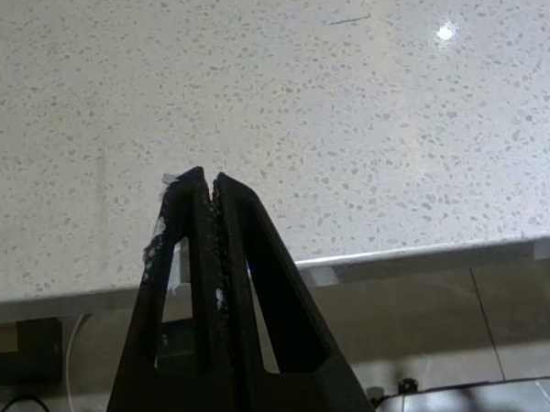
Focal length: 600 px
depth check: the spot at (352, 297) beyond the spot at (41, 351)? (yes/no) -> Yes
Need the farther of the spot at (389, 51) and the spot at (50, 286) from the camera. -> The spot at (389, 51) sits farther back.
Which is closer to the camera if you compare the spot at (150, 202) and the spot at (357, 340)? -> The spot at (150, 202) is nearer the lens.
